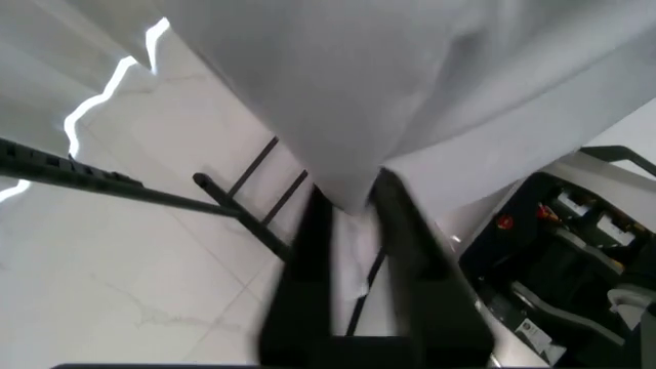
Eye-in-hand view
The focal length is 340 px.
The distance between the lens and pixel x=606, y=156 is 682 millimeters.
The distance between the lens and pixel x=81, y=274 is 1044 millimeters.
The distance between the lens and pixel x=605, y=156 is 682 millimeters.
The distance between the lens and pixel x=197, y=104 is 1107 millimeters.
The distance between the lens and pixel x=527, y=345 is 662 millimeters.
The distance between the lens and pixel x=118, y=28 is 1031 millimeters.
